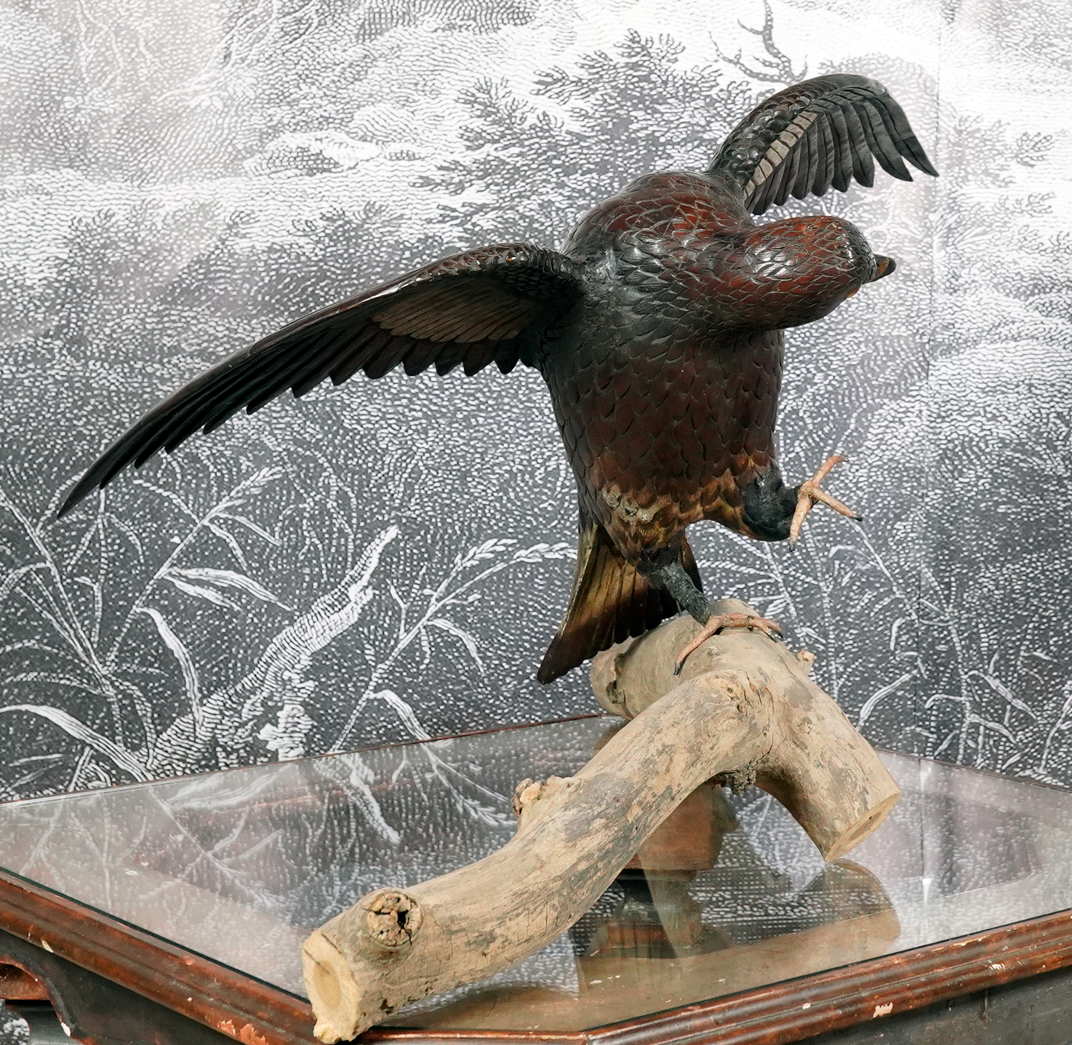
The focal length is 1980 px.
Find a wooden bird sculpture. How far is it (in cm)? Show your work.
Position in the image: (620, 352)
Endpoints: (60, 512), (935, 171)
Apparent size = sqrt((935 - 60)^2 + (512 - 171)^2) = 939 px
Actual size ≈ 65.0 cm
Distance = focal length * actual size / apparent size = 1980 * 65.0 / 939 = 137.1 cm
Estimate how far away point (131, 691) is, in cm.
188.5
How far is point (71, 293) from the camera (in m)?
1.84
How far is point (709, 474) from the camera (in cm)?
139.3
